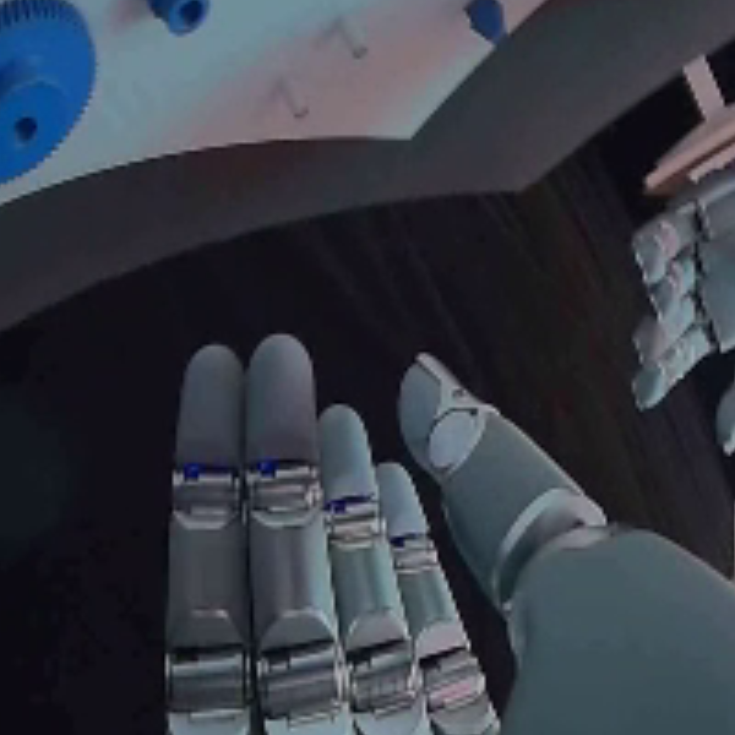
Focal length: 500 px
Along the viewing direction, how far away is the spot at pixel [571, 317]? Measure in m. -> 1.556 m
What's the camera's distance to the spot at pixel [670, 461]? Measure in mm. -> 1820 mm
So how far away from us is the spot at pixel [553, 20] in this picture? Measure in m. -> 0.359 m
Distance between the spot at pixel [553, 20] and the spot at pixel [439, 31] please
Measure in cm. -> 11.7 cm
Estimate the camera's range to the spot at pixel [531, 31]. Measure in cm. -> 36.5 cm
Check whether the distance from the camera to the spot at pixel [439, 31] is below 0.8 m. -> yes
